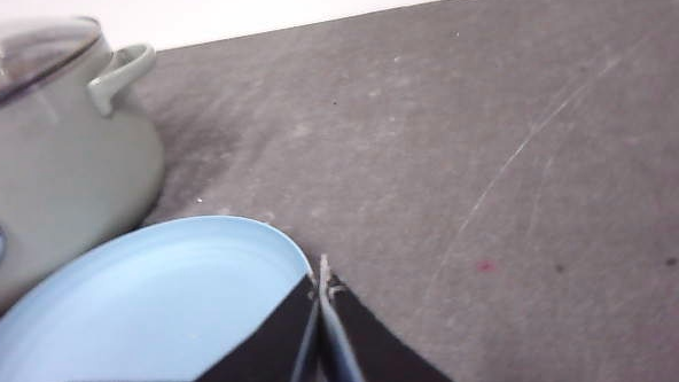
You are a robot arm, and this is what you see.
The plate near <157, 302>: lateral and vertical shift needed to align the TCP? 10.1 cm to the left, 11.2 cm down
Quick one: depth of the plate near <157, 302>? 32.3 cm
